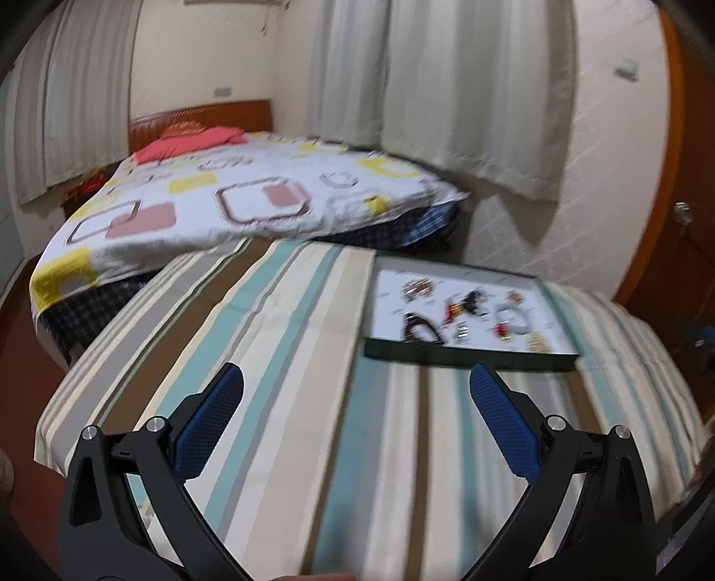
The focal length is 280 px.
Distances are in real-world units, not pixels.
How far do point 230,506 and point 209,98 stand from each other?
2756 mm

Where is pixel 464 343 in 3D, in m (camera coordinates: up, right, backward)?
(-0.076, 0.147, -0.353)

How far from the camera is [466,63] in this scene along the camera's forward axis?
68.0 centimetres

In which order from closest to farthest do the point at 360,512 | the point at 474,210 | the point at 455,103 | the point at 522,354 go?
the point at 360,512 < the point at 522,354 < the point at 455,103 < the point at 474,210

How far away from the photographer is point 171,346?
29.9 cm

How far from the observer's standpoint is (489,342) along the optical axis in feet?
1.17

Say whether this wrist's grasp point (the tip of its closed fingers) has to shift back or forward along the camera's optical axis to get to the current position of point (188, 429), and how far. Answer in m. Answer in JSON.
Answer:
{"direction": "back", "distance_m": 0.067}

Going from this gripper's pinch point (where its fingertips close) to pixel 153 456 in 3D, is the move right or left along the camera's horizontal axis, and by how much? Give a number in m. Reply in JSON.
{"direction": "left", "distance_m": 0.054}

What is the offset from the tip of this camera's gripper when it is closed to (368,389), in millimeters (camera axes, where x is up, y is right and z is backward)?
(-75, 13, -156)

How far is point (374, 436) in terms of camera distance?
240mm

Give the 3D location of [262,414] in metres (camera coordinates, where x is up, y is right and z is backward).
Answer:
(-0.127, -0.097, -0.246)

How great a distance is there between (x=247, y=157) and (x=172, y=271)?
897mm

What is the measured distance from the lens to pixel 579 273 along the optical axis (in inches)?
29.11

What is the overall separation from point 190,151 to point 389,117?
4.520ft

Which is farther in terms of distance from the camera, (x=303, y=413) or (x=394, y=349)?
(x=394, y=349)

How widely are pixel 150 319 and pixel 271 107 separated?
8.515 feet

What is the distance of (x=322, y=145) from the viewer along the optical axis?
143.6 centimetres

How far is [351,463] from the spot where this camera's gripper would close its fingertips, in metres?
0.15

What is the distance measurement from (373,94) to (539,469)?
143.7cm

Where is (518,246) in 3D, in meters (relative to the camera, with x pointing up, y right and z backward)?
(0.163, 0.618, -0.919)

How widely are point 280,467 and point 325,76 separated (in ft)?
5.76

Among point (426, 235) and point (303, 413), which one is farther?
point (426, 235)

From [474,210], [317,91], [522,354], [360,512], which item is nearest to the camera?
[360,512]

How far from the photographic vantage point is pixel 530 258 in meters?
0.89

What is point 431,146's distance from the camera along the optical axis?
3.154 ft

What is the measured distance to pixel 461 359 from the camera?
310 millimetres
